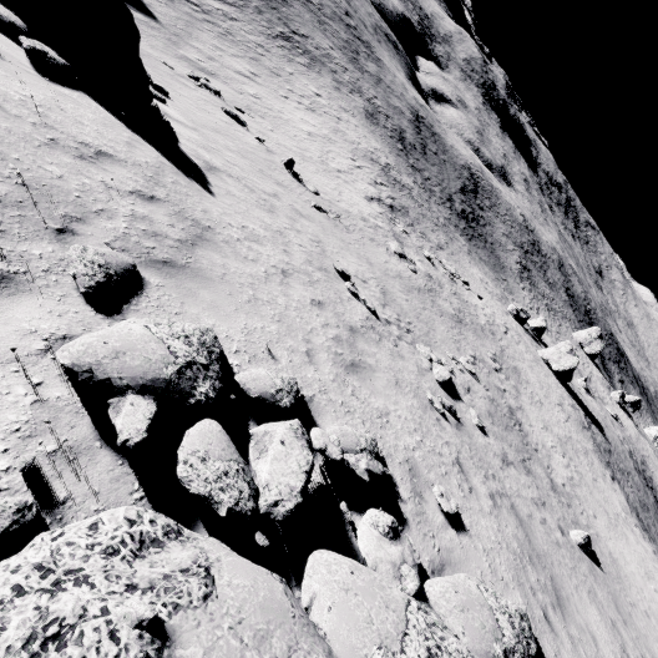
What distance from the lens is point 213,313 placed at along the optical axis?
21.0 ft

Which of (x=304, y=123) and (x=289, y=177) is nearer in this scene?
(x=289, y=177)

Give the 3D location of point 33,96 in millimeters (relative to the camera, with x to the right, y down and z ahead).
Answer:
(-5194, -4087, 7518)

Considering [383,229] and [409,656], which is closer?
[409,656]

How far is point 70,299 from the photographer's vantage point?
4.71 metres

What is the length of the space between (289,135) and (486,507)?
25.9 meters

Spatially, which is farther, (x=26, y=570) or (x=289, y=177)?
(x=289, y=177)

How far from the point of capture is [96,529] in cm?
277

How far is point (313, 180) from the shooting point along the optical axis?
21.9 meters

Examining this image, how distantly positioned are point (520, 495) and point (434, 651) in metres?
8.10

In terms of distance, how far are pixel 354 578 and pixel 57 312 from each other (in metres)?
4.11

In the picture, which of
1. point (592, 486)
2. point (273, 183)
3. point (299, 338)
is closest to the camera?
point (299, 338)

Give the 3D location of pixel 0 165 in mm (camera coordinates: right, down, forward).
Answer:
(-4291, -2141, 5585)

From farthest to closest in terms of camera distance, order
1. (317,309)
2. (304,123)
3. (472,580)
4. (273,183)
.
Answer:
(304,123) > (273,183) > (317,309) > (472,580)

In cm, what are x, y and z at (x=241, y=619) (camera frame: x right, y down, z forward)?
(-60, 200, 270)

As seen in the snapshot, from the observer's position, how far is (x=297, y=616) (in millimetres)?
3020

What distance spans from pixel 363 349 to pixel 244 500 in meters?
6.15

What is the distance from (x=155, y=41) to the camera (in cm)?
2322

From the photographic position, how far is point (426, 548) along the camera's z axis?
541cm

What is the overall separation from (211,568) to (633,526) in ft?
74.4

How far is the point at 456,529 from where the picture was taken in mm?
6204

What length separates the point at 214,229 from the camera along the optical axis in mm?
8670

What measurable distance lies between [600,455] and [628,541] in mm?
11673
